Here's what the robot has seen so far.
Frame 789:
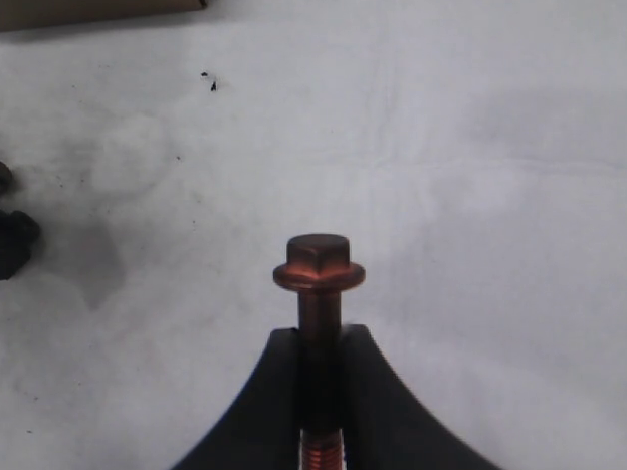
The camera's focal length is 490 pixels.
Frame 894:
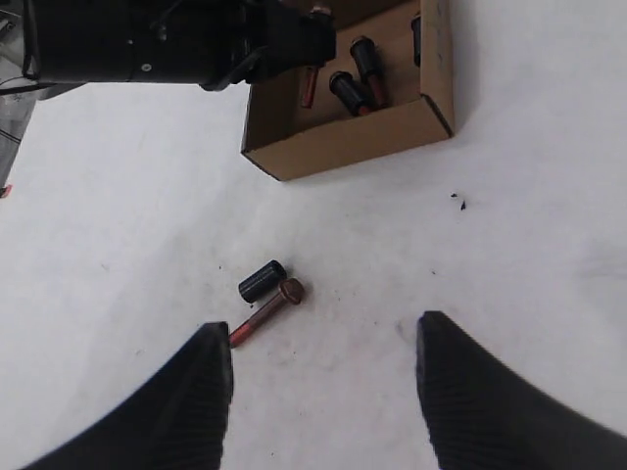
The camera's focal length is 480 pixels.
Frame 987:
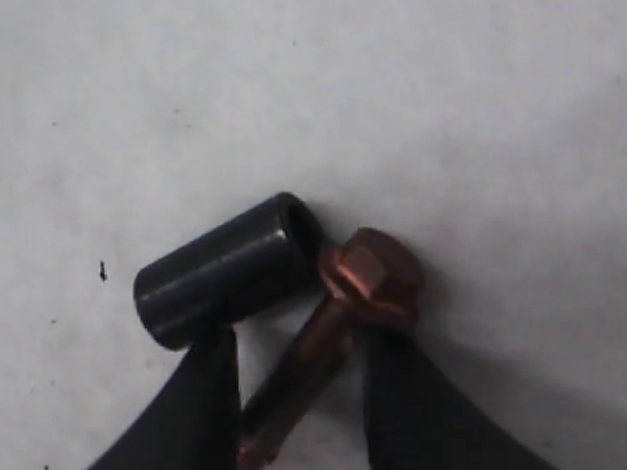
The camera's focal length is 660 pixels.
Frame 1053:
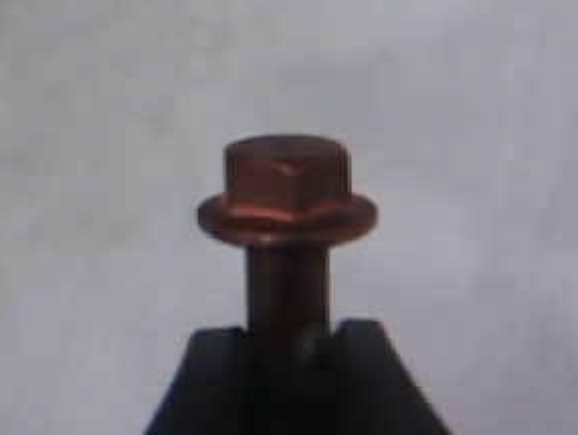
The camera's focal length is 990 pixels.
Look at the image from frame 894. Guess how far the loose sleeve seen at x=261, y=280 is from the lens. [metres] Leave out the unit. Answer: 0.343
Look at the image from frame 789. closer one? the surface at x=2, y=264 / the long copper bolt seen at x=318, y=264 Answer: long copper bolt seen at x=318, y=264
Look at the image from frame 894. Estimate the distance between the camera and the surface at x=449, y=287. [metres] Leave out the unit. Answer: 0.282
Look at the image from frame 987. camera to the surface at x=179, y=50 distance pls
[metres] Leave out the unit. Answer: 0.119
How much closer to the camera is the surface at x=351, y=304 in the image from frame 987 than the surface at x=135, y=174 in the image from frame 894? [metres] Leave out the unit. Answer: 0.408
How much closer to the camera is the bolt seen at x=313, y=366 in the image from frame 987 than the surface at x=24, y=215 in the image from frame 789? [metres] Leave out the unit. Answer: 0.153
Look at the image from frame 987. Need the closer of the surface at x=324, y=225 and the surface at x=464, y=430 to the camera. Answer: surface at x=464, y=430
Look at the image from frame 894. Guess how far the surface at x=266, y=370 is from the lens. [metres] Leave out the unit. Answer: 0.326
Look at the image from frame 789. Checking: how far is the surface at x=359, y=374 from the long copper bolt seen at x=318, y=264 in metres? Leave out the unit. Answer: 0.021
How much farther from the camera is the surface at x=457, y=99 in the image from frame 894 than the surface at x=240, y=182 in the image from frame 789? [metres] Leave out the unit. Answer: 0.061
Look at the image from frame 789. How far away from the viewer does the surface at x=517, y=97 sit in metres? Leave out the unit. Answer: 0.261
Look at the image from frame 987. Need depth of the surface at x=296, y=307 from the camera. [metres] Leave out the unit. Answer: 0.121
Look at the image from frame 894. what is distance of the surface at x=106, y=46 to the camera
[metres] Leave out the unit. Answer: 0.238
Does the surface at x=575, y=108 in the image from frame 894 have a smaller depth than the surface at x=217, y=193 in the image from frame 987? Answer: Nope
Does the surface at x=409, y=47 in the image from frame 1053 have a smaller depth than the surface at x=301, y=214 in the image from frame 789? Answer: Yep
